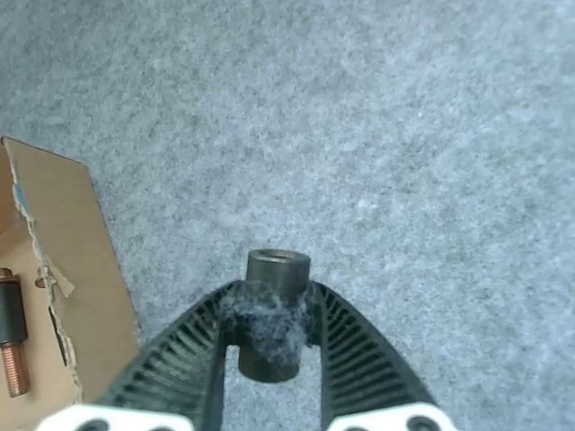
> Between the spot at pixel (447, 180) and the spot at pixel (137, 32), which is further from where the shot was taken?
The spot at pixel (137, 32) is deeper.
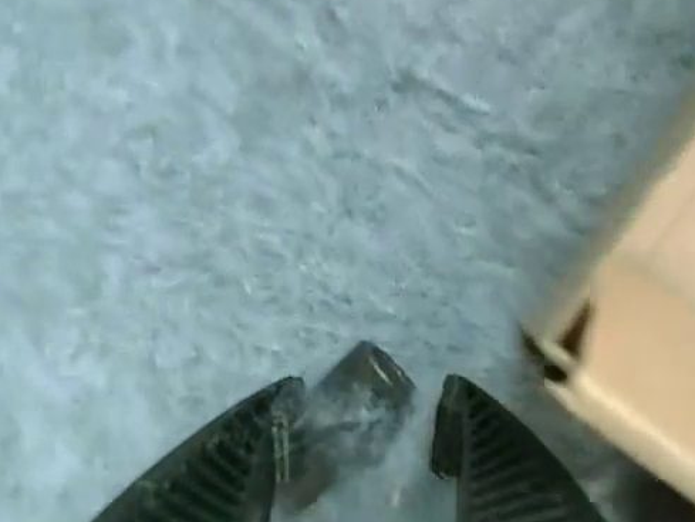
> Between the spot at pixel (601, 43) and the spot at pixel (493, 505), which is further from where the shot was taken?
The spot at pixel (601, 43) is deeper.
